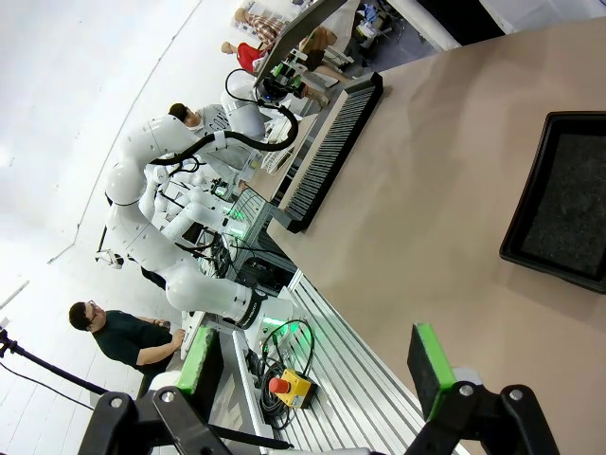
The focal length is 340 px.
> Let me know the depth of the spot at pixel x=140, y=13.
Looks like 413.6 cm.
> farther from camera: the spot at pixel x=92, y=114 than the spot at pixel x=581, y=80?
yes
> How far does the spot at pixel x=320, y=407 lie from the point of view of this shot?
73.5 cm from the camera.
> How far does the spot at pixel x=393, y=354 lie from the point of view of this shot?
Looks like 42.7 cm.
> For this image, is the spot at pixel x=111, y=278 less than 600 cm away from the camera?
yes
